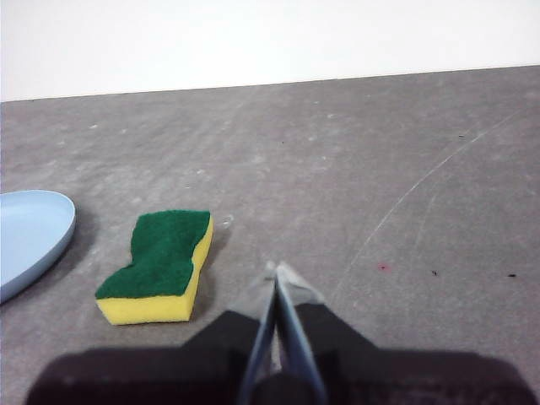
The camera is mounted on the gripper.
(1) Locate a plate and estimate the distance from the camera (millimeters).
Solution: (34, 236), 400 mm
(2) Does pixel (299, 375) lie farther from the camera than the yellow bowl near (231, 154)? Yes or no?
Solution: Not found.
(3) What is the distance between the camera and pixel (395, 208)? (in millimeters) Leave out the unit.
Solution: 370
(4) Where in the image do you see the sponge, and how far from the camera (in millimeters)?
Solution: (160, 262), 296 mm
